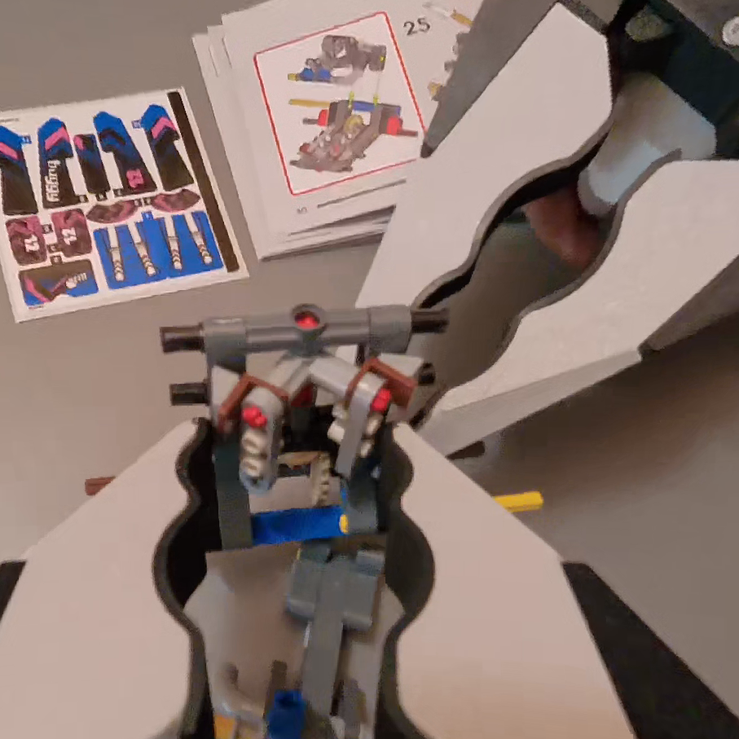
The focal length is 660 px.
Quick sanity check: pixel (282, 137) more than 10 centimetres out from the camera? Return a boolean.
True
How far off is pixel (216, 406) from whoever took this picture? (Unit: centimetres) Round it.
13 centimetres, roughly.
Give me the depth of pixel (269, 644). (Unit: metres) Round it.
Depth: 0.18 metres.
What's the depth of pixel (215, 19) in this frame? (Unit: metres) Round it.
Somewhere near 0.29 metres.
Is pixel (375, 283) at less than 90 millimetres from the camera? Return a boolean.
False
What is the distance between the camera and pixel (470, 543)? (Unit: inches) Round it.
Around 4 inches.
